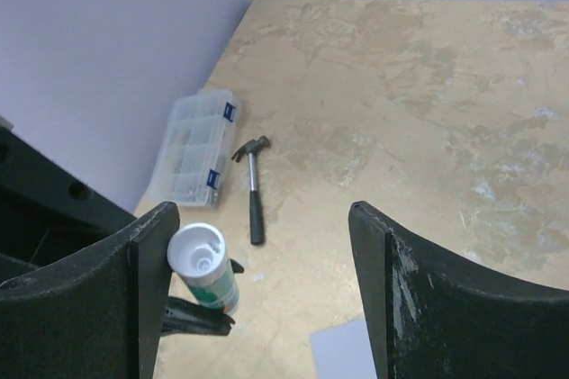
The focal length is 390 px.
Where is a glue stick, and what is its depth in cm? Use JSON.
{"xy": [198, 257], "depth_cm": 14.0}
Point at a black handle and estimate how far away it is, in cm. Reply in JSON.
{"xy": [257, 210], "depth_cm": 56.4}
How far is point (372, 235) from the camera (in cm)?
13.0
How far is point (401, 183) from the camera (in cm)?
46.6
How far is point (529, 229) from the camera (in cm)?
37.5
